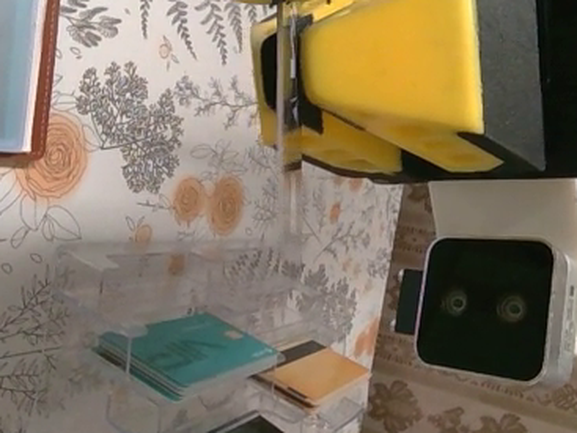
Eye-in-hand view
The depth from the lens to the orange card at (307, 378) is 37 cm.
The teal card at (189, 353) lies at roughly 30 cm from the camera.
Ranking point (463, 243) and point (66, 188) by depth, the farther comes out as point (66, 188).
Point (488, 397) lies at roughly 73 cm from the camera.
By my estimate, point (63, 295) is 29 cm from the camera.
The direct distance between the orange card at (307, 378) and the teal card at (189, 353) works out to 9 cm.
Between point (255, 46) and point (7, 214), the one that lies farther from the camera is point (7, 214).
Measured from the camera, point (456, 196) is 20 cm away.
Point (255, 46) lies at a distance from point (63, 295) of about 20 cm.
